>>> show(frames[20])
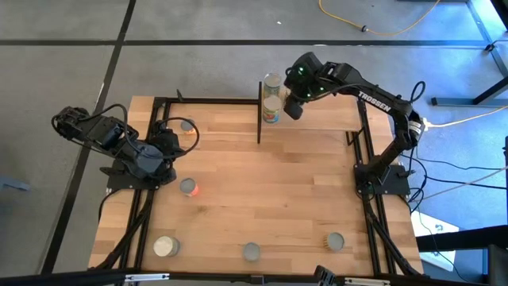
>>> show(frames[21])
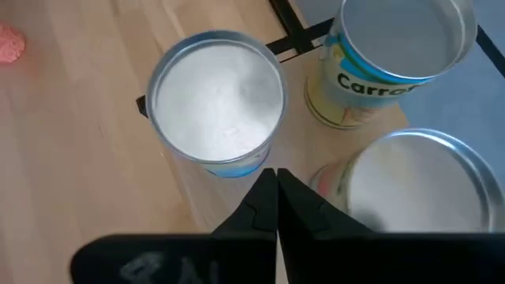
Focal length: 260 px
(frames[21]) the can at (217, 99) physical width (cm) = 6.6
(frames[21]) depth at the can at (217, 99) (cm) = 12.2
